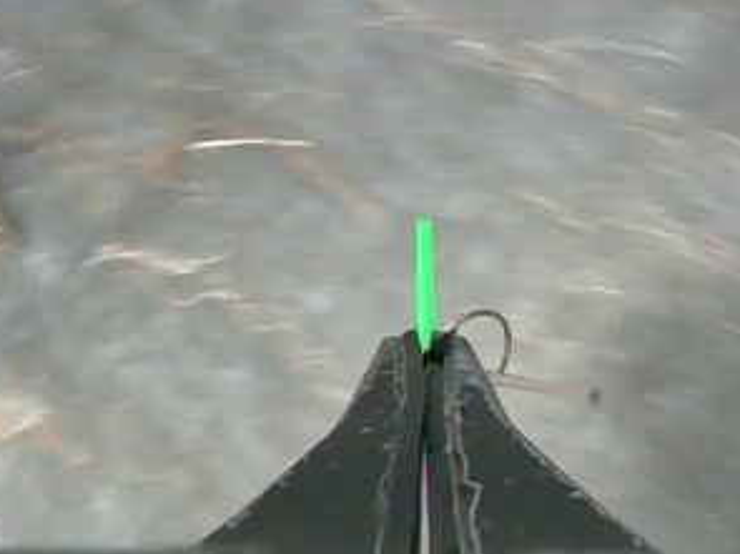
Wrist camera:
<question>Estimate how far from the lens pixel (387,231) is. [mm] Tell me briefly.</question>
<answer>From where the picture was taken, pixel (387,231) is about 261 mm away.</answer>
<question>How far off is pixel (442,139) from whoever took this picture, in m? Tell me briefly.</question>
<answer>Seen from the camera, pixel (442,139) lies at a depth of 0.258 m.</answer>
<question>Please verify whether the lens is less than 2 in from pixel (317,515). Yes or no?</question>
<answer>No.</answer>
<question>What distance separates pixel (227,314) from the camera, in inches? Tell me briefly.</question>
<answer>From the lens, pixel (227,314) is about 11.0 in away.</answer>
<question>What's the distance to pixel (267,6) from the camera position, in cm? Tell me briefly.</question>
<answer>The z-distance from the camera to pixel (267,6) is 29.0 cm.</answer>
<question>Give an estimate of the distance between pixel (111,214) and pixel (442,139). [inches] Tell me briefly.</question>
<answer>The real-world distance between pixel (111,214) and pixel (442,139) is approximately 4.0 in.</answer>
